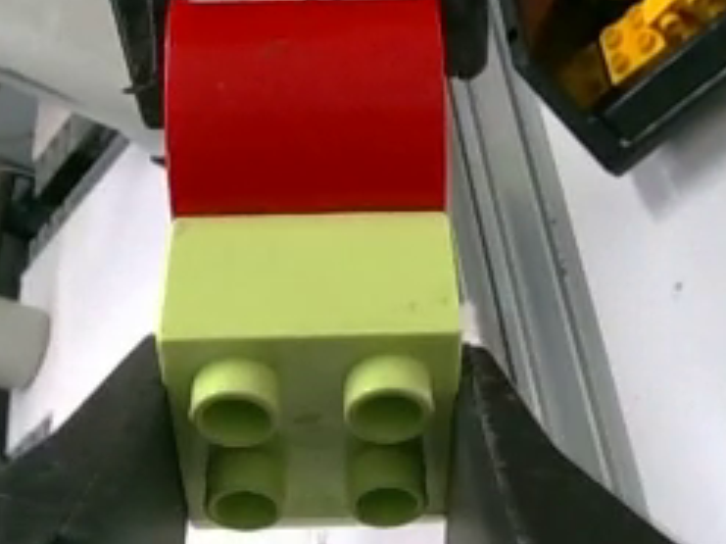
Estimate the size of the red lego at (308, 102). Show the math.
True size ~ 3.1 cm
Endpoints: (166, 102), (445, 102)
Size in pixels = 445 - 166 = 279 px
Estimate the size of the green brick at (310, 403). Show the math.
True size ~ 3.6 cm
Endpoints: (307, 214), (313, 520)
Size in pixels = sqrt((313 - 307)**2 + (520 - 214)**2) = 306 px
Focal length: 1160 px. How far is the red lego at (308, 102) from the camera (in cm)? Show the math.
Depth = focal length * true size / size in pixels = 1160 * 3.1 / 279 = 12.9 cm
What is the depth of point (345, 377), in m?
0.12
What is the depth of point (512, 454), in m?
0.10
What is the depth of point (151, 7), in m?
0.14
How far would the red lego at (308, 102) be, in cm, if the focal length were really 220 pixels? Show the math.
Depth = focal length * true size / size in pixels = 220 * 3.1 / 279 = 2.4 cm
